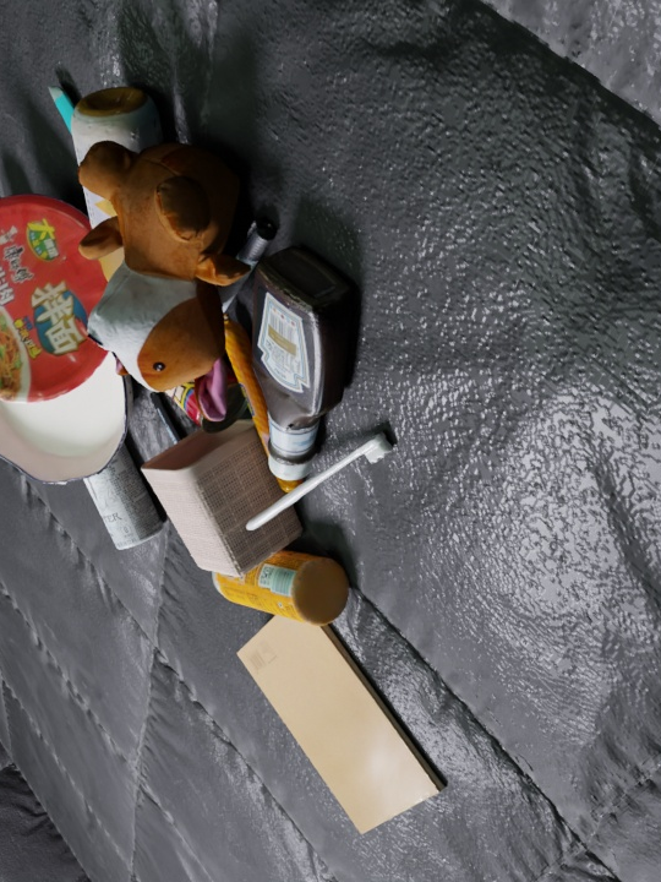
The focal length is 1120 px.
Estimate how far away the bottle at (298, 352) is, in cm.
82.6
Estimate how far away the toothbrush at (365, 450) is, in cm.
86.5
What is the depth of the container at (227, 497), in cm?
97.4
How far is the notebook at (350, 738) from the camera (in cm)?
105.2
